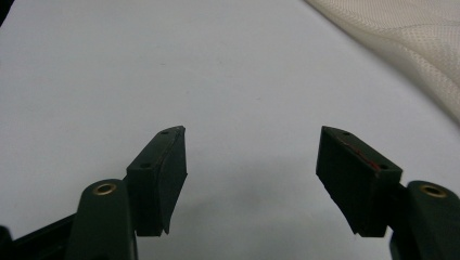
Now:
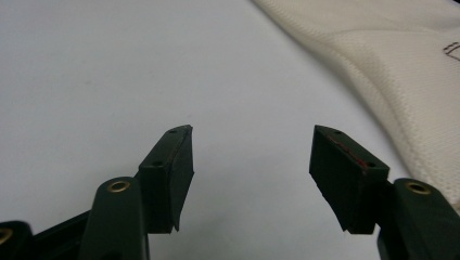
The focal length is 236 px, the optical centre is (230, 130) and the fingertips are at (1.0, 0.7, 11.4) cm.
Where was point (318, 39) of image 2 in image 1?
[381, 34]
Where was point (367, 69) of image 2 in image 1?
[441, 63]
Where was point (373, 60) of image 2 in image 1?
[449, 53]
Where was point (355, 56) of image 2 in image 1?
[426, 50]
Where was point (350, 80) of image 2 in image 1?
[420, 75]
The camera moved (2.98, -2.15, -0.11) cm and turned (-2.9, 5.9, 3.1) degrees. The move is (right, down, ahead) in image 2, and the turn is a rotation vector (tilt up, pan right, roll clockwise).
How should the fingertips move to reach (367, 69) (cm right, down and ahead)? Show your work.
Same point in image 1: (441, 63)
Lens distortion: small
With the camera's turn undone = (441, 63) rotated by (2.9, -5.9, -3.1) degrees = (400, 46)
Disparity in x = 400 - 367 = 33 px
Pixels from centre = 400 - 230 = 170 px
Depth = (focal length * move right - pixels from centre * move ahead) / disparity = (236 * 2.98 - 170 * (-0.11)) / 33 = (703.28 - (-18.7)) / 33 = 721.98 / 33 = 21.9 cm
Right of the camera = (x - centre x) * depth / focal length = (367 - 230) * 21.9 / 236 = 12.7 cm
Down from the camera = (y - centre y) * depth / focal length = (69 - 130) * 21.9 / 236 = -5.7 cm
Offset = (right, down, depth) - fingertips = (12.7, -5.7, 21.9) - (1.0, 0.7, 11.4) = (11.7, -6.4, 10.5) cm
Between the fingers? no
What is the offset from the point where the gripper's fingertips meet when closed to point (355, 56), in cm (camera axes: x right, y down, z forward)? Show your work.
Same point in image 1: (426, 50)
Lens distortion: small
With the camera's turn undone = (426, 50) rotated by (2.9, -5.9, -3.1) degrees = (387, 34)
Disparity in x = 387 - 355 = 32 px
Pixels from centre = 387 - 230 = 157 px
Depth = (focal length * move right - pixels from centre * move ahead) / disparity = (236 * 2.98 - 157 * (-0.11)) / 32 = (703.28 - (-17.27)) / 32 = 720.55 / 32 = 22.5 cm
Right of the camera = (x - centre x) * depth / focal length = (355 - 230) * 22.5 / 236 = 11.9 cm
Down from the camera = (y - centre y) * depth / focal length = (56 - 130) * 22.5 / 236 = -7.1 cm
Offset = (right, down, depth) - fingertips = (11.9, -7.1, 22.5) - (1.0, 0.7, 11.4) = (10.9, -7.8, 11.1) cm
Between the fingers? no
